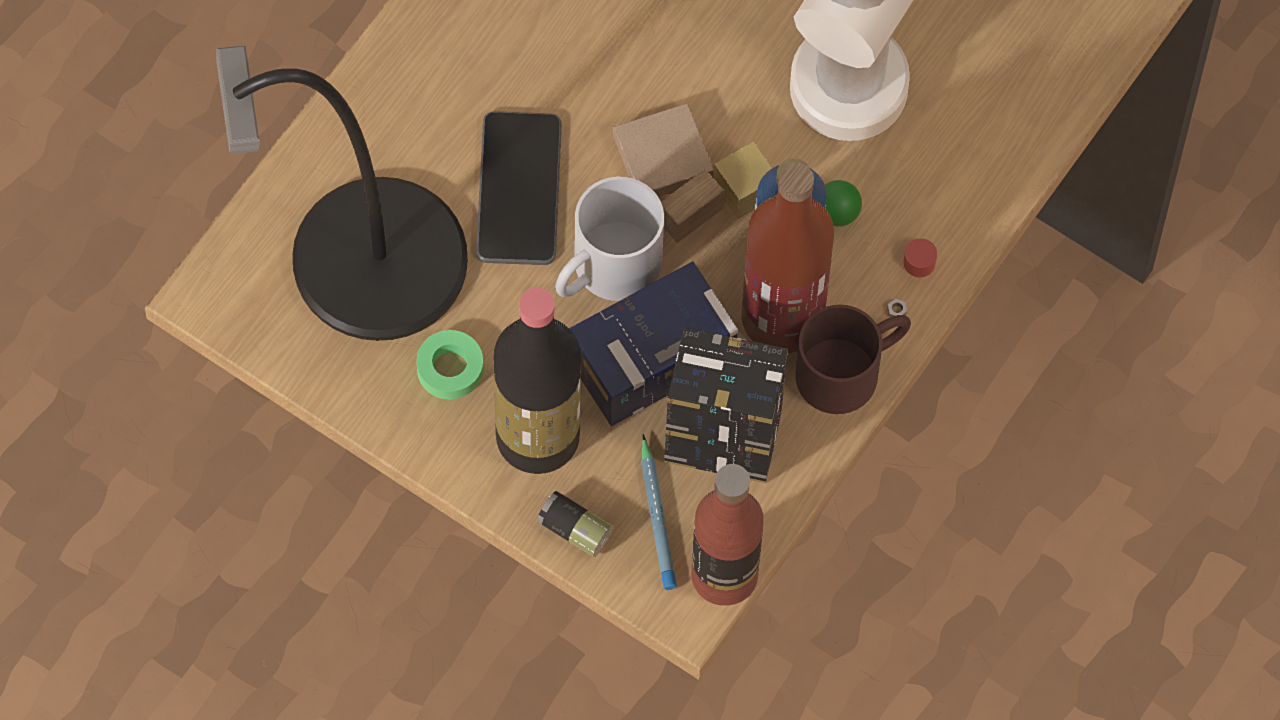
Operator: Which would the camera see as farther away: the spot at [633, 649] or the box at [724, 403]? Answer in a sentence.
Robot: Out of the spot at [633, 649] and the box at [724, 403], the one further from the camera is the spot at [633, 649].
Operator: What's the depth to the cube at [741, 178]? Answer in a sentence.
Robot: Measured from the camera, the cube at [741, 178] is 16.4 ft away.
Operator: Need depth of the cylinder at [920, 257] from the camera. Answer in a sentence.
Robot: The cylinder at [920, 257] appears at a camera distance of 16.4 ft.
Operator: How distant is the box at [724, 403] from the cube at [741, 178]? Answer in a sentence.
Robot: The distance separating the cube at [741, 178] and the box at [724, 403] is roughly 1.0 ft.
